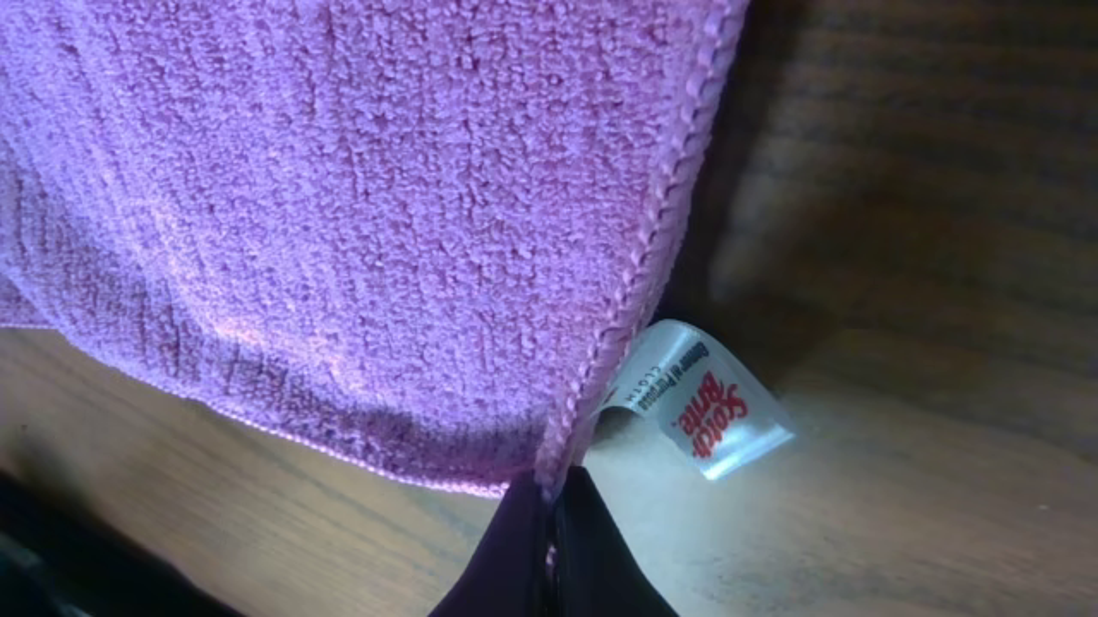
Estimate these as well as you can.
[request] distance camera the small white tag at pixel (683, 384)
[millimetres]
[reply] 91
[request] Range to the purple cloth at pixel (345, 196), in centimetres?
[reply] 10.2
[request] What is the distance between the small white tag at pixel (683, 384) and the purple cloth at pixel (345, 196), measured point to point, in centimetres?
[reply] 6.8
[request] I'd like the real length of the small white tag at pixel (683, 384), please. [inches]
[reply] 1.1
